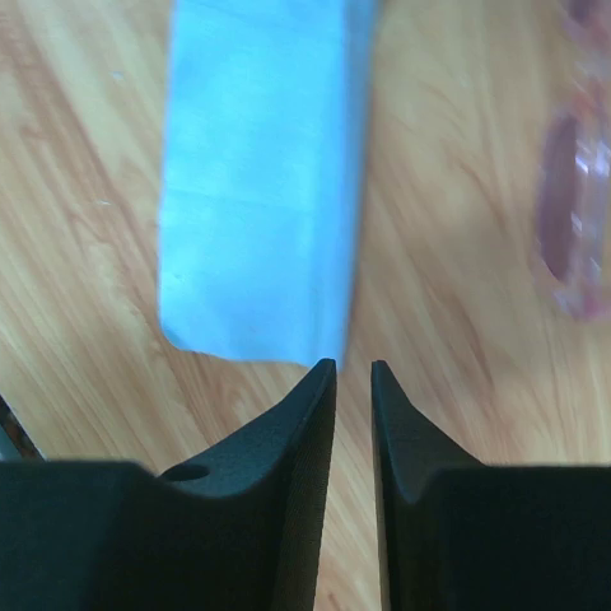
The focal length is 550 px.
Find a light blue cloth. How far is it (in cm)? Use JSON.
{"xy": [271, 56], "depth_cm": 16.7}
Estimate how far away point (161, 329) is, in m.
0.191
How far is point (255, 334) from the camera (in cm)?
19.3
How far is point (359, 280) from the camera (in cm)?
19.5
